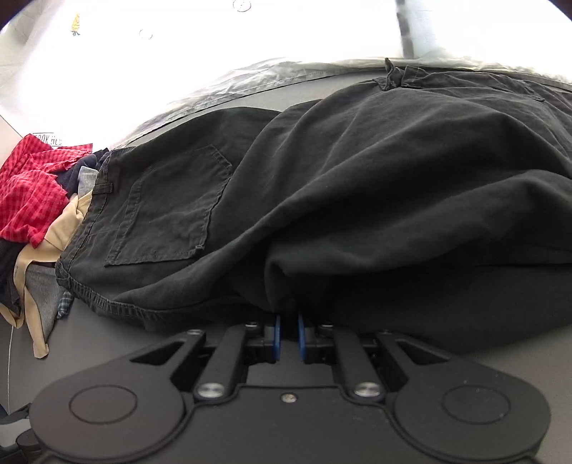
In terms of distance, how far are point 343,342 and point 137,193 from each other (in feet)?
0.956

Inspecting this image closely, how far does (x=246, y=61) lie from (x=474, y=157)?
1.269ft

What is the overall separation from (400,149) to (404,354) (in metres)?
0.094

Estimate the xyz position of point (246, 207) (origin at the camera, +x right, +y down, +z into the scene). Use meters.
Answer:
(-0.034, -0.031, 0.196)

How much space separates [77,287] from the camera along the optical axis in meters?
0.237

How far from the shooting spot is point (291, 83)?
34.0cm

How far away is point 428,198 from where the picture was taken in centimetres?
11.7

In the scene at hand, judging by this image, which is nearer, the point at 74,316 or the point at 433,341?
the point at 433,341

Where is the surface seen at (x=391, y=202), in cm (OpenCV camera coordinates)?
(4.4, -2.1, 11.3)

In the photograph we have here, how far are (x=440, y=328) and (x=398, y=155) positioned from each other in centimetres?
9.2

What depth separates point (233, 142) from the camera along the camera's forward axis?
0.800 feet

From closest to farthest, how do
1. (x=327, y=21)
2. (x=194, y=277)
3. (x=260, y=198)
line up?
1. (x=194, y=277)
2. (x=260, y=198)
3. (x=327, y=21)

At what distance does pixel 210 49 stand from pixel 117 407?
1.539ft

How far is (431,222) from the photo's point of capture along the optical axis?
0.351 ft

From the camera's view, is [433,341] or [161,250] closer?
[433,341]

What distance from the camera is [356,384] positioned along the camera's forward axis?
0.058 metres

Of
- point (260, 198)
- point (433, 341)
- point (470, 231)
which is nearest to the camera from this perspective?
point (470, 231)

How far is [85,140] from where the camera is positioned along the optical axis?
1.697ft

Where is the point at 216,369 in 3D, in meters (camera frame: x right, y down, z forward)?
(-0.020, 0.032, 0.065)

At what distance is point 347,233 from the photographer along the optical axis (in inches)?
4.59

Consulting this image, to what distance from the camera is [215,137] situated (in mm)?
251

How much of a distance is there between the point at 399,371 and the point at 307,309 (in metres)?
0.064
